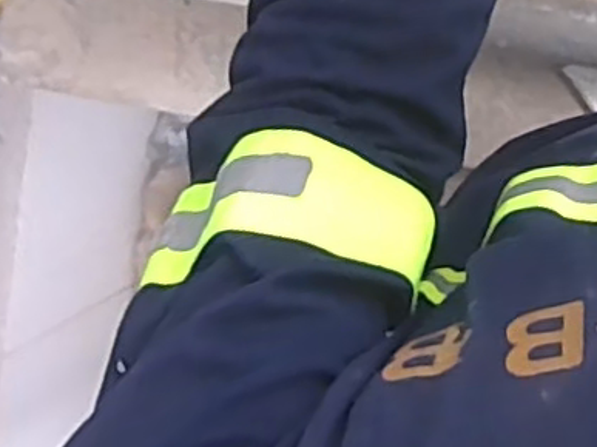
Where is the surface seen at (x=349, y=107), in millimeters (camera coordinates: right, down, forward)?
(21, -46, 352)

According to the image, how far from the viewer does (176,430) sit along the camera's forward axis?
26.1cm

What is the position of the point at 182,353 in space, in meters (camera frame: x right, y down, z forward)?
(-0.032, 0.038, 0.282)

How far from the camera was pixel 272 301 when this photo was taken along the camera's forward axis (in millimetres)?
286

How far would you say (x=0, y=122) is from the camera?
1.253 metres

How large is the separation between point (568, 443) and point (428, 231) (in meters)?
0.135

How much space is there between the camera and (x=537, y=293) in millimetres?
272

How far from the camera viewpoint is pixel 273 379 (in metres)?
0.268

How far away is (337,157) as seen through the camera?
0.336 meters

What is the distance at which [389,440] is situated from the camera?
233 millimetres

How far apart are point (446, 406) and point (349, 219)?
0.101 metres

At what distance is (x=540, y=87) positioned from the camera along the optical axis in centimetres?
67.4

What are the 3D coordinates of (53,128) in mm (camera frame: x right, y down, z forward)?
(-310, -129, 1265)

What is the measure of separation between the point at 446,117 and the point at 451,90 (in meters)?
0.012

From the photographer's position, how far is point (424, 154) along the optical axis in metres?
0.376
